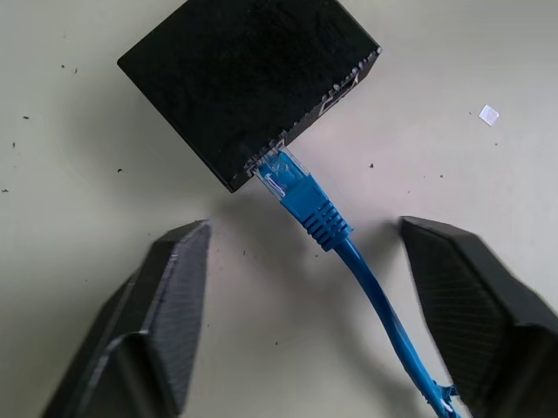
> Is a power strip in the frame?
no
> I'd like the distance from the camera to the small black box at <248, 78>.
0.090 m
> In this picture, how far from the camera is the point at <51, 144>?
0.105 m
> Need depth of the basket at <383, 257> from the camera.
not found
